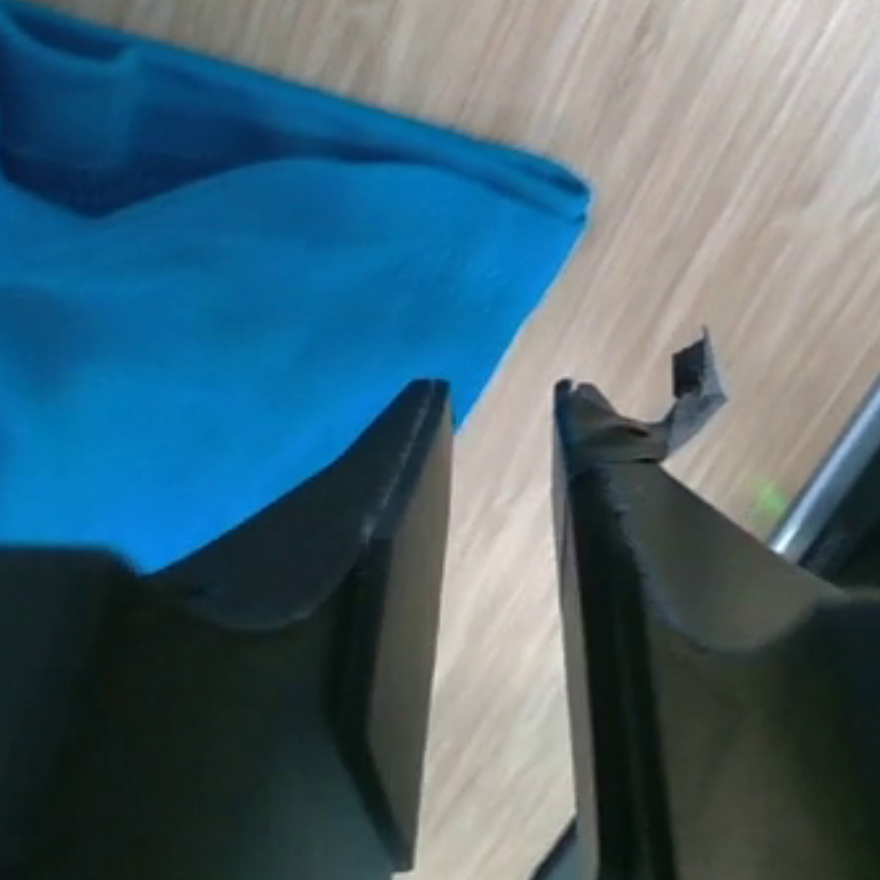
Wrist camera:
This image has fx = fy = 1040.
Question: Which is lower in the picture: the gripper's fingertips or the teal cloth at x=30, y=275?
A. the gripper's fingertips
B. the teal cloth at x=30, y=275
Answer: A. the gripper's fingertips

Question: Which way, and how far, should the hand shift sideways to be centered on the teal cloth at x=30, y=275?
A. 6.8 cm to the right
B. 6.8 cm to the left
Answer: B. 6.8 cm to the left

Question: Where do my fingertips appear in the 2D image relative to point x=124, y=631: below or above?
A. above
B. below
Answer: A. above

